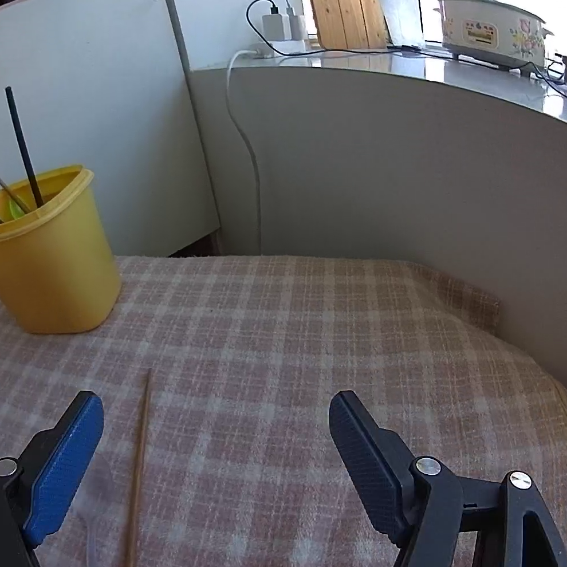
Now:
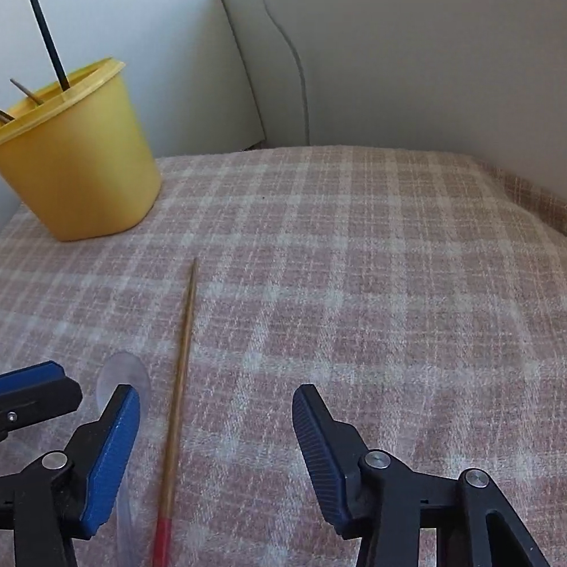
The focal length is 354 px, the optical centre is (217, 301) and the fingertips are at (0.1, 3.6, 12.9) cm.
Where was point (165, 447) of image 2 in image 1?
[127, 529]
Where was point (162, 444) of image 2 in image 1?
[124, 527]
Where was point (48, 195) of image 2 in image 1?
[19, 291]
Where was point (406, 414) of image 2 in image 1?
[322, 508]
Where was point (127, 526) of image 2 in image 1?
out of view
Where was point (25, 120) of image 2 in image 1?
[3, 229]
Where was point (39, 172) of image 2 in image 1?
[11, 271]
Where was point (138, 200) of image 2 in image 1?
[100, 303]
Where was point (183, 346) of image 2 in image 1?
[140, 447]
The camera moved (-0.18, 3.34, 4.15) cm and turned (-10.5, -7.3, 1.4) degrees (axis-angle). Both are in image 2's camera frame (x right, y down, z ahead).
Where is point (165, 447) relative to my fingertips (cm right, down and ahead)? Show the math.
Same point in image 1: (127, 529)
Lens distortion: too large to triangulate
Depth ~ 17.6 cm
Right of the camera ~ -2.7 cm
Down from the camera ~ 7.8 cm
From the fingertips = (right, down, depth) - fingertips = (-2.7, 7.8, 17.6) - (0.1, 3.6, 12.9) = (-2.8, 4.2, 4.7) cm
Between the fingers? no
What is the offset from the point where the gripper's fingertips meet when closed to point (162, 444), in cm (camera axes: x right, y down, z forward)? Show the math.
Same point in image 1: (124, 527)
Lens distortion: too large to triangulate
Depth ~ 17.8 cm
Right of the camera ~ -2.9 cm
Down from the camera ~ 7.7 cm
From the fingertips = (right, down, depth) - fingertips = (-2.9, 7.7, 17.8) - (0.1, 3.6, 12.9) = (-3.0, 4.1, 4.9) cm
Between the fingers? no
